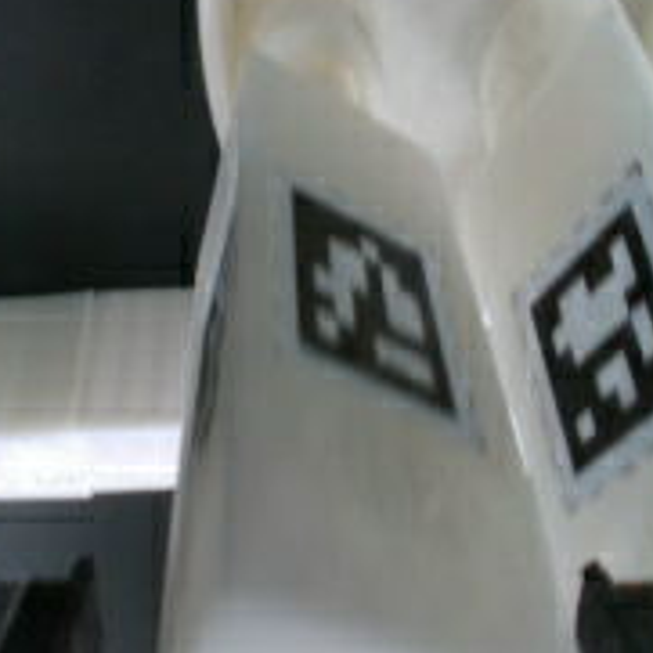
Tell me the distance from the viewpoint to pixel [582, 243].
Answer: ~10.4 cm
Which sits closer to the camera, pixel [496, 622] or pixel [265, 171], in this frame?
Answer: Pixel [496, 622]
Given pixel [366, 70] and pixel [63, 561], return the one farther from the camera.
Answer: Pixel [63, 561]
